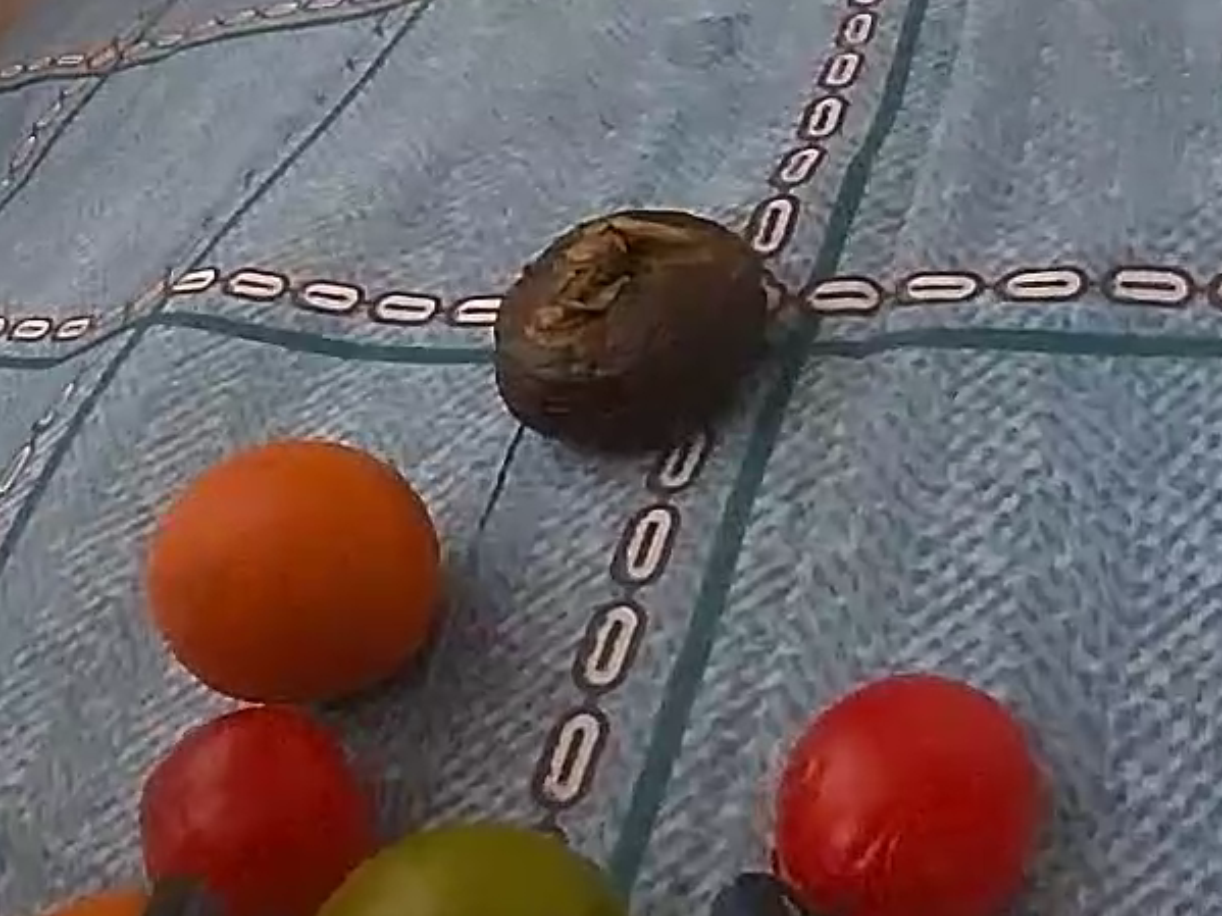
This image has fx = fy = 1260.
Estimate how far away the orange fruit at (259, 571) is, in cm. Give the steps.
Real size ≈ 3.9 cm
Edge pixels: (145, 571), (439, 571)
Apparent size = 439 - 145 = 294 px
Depth = focal length * real size / apparent size = 1260 * 3.9 / 294 = 16.7 cm
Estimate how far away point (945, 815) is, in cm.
10.9
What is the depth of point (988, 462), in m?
0.151
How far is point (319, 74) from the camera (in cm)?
29.7
